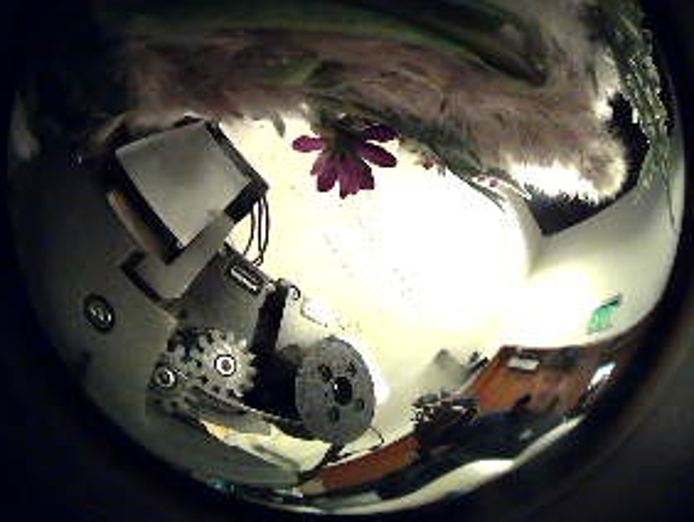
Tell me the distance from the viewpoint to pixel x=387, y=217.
135.2 centimeters.
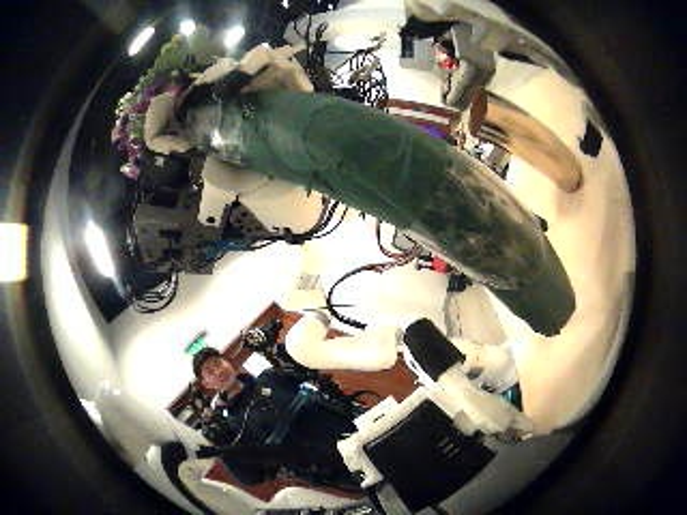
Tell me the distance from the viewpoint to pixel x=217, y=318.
142.6 centimeters.
